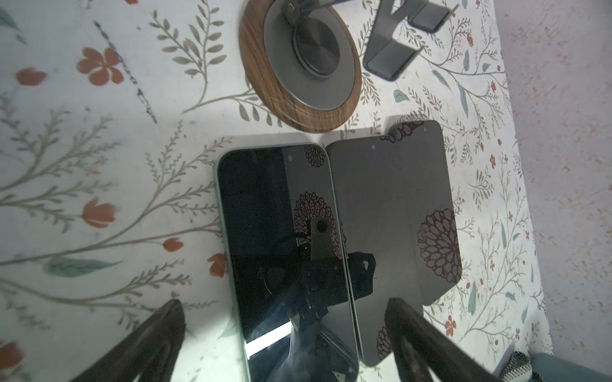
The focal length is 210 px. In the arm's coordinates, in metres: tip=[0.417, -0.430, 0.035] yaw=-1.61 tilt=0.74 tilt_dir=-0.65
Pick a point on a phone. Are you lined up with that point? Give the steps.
Phone: at (290, 263)
Going straight down, the gripper lands at: (267, 297)
Error right in the image ≈ 0.014 m
Error up in the image ≈ 0.015 m
Image right, in the arm's axes = (cos(yaw), sin(yaw)) = (cos(-1.61), sin(-1.61)) = (-0.039, -0.999)
Image up, in the arm's axes = (-sin(yaw), cos(yaw)) = (0.999, -0.039)
Move = error right · image right + error up · image up = 0.014 · (-0.039, -0.999) + 0.015 · (0.999, -0.039) = (0.014, -0.015) m
New position = tip + move = (0.417, -0.430) + (0.014, -0.015) = (0.431, -0.445) m
Length of the move = √(0.014² + (-0.015)²) = 0.021 m
Lined up (within 0.02 m)? 0.021 ≥ 0.02, so no
